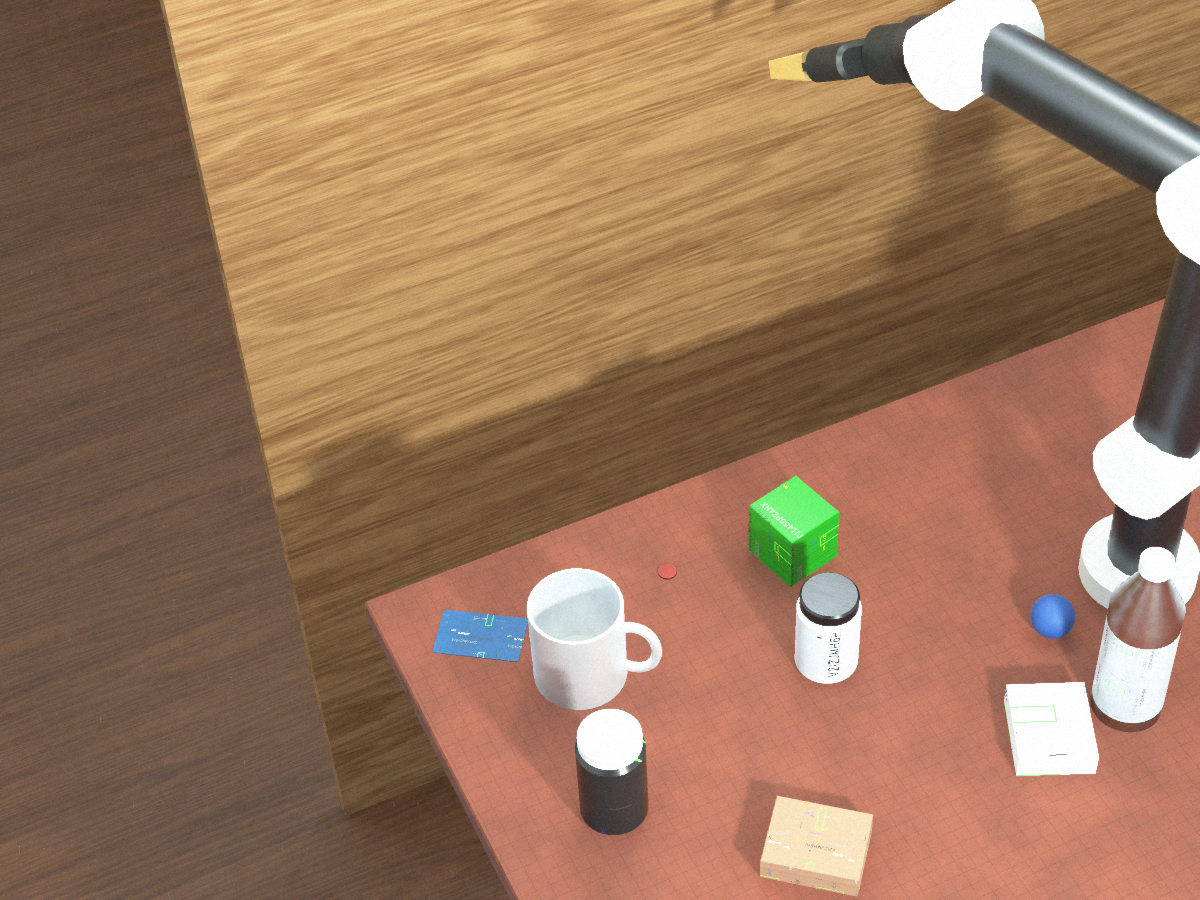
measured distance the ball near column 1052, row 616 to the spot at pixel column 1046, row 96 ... 0.5 meters
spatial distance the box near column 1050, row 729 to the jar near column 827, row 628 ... 0.2 meters
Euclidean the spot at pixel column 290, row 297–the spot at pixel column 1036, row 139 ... 0.9 meters
